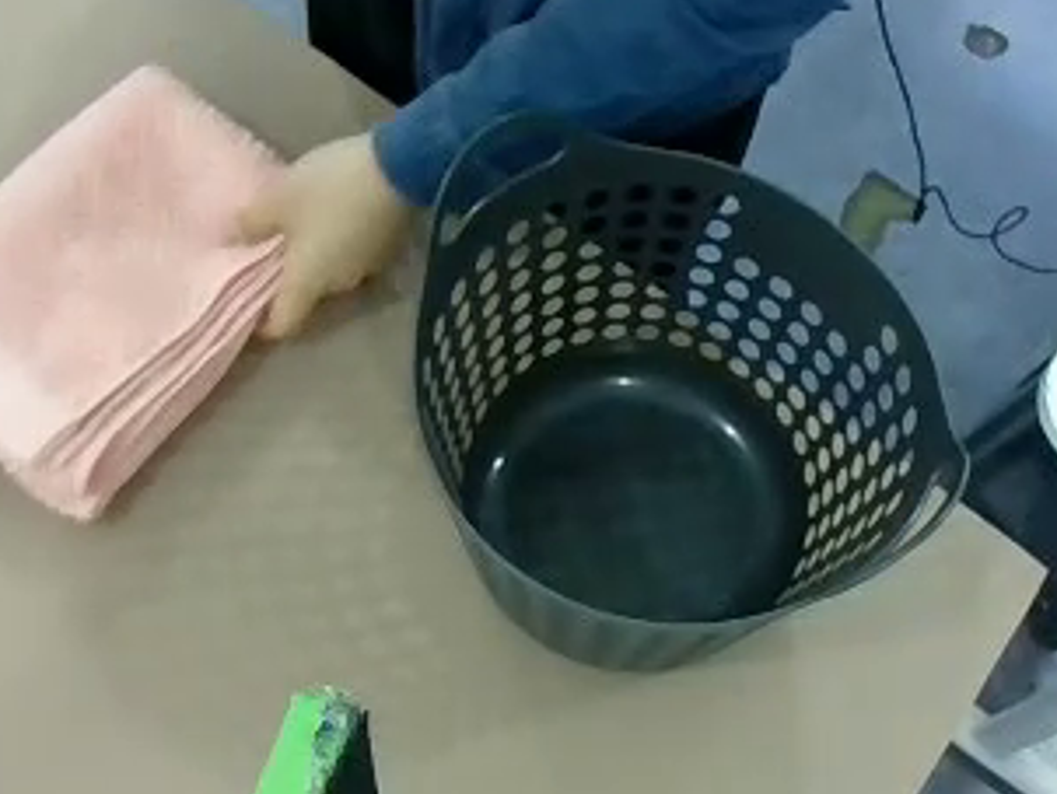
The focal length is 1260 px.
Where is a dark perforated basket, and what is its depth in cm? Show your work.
Pixel: (687, 428)
Edge pixels: (545, 126), (775, 613)
Span in pixels = sqrt((775 - 545)^2 + (613 - 126)^2) = 539 px
Actual span: about 31.0 cm
Distance = focal length * actual span / span in pixels = 1260 * 31.0 / 539 = 72.5 cm
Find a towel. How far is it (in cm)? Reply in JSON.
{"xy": [89, 306], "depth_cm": 68.4}
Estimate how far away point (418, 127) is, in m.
0.694
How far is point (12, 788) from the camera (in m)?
0.625
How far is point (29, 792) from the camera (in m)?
0.627
